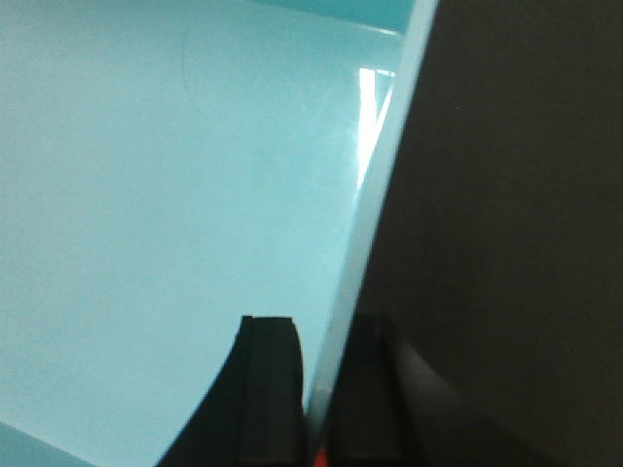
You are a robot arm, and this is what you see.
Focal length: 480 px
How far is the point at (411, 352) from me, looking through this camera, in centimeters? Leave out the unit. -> 9.2
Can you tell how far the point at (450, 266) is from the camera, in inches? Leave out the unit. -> 17.8
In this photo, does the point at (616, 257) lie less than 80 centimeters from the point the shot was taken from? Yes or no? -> Yes.
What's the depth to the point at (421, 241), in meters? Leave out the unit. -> 0.462
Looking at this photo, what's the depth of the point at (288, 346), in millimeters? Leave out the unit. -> 93
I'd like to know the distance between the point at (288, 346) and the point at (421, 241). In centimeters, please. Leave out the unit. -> 38.5
